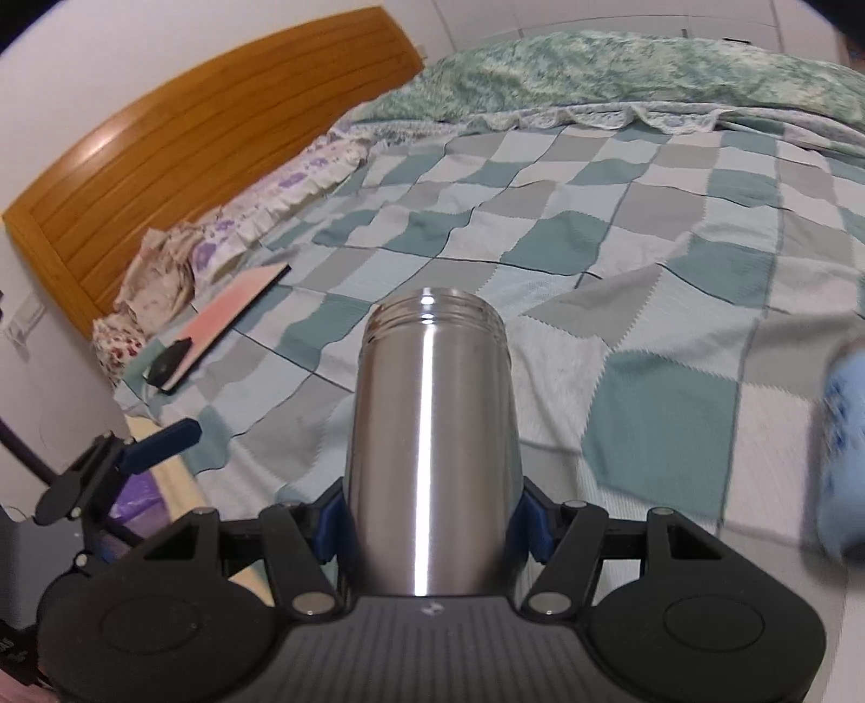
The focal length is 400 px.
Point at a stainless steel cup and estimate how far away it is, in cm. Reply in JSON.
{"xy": [433, 428], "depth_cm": 10.8}
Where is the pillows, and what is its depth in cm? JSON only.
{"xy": [281, 190], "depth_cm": 83.7}
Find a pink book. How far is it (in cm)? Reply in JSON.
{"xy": [238, 303], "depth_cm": 61.5}
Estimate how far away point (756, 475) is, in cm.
18.0
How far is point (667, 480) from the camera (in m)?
0.204
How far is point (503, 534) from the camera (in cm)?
10.1
